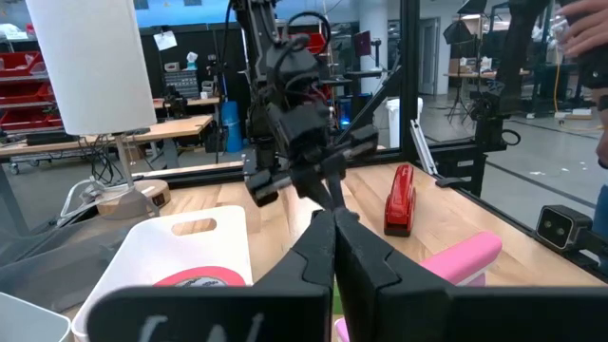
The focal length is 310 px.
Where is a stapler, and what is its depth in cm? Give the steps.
Pixel: (402, 198)
Edges: (388, 199), (414, 202)
Size in pixels = √((414 − 388)² + (202 − 199)²) = 26 px
Actual size ≈ 4.2 cm
Depth = focal length × actual size ÷ size in pixels = 310 × 4.2 ÷ 26 = 50.1 cm
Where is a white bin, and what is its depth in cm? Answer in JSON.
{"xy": [30, 324], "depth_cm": 26.4}
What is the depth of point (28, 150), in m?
1.818
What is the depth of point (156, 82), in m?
4.243
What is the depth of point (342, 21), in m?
4.010
